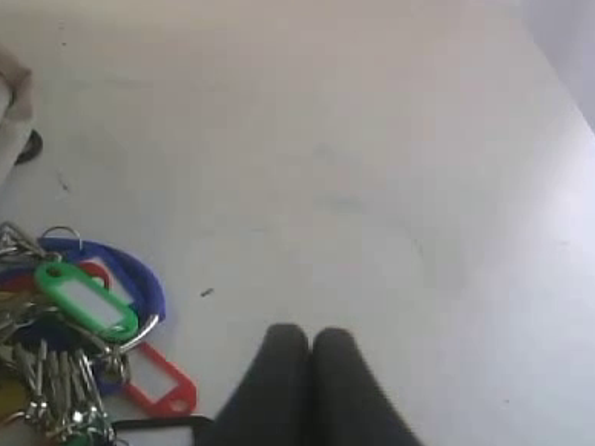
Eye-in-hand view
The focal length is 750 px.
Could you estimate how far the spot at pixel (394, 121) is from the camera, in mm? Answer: Its depth is about 498 mm.
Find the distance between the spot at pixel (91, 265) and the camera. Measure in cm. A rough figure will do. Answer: The camera is 33 cm from the spot at pixel (91, 265).
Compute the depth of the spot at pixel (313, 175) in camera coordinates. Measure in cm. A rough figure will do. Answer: Its depth is about 44 cm.
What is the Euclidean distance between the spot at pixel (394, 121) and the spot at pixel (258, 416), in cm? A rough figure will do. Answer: Approximately 42 cm.
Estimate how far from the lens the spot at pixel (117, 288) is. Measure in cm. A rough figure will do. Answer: Looks like 33 cm.
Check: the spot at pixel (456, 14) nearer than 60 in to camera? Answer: yes
